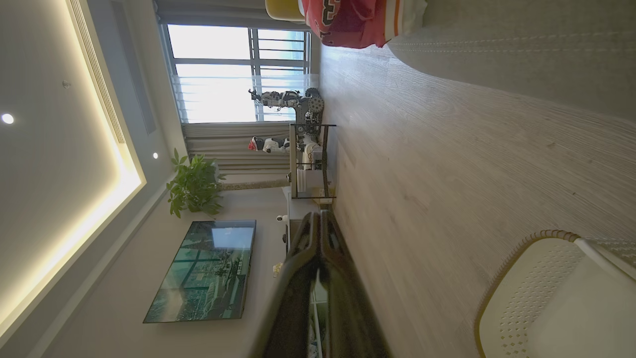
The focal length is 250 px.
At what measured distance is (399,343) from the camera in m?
1.190

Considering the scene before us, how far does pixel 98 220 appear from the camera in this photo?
2.808 m

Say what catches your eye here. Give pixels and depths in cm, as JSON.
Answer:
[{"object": "wall television", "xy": [204, 269], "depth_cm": 264.6}, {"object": "plant", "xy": [194, 184], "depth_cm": 361.9}]

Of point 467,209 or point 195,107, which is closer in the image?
point 467,209

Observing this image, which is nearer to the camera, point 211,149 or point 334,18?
point 334,18

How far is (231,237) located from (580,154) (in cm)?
308.0

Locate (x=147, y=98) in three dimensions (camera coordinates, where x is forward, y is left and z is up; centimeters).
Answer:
(362.3, 251.9, 118.2)

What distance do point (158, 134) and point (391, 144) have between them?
392.6 cm

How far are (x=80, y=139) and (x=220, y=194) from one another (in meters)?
1.739

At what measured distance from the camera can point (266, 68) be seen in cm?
389.9

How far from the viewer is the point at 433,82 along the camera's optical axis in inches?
32.29

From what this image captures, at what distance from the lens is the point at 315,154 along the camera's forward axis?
314.8cm

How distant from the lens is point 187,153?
4.104 meters

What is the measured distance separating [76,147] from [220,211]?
5.654 ft

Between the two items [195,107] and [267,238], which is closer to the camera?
[267,238]

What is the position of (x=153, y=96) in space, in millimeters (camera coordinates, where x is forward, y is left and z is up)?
(3709, 2478, 1239)

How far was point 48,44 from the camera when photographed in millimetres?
2299

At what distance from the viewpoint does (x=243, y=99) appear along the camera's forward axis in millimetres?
3947
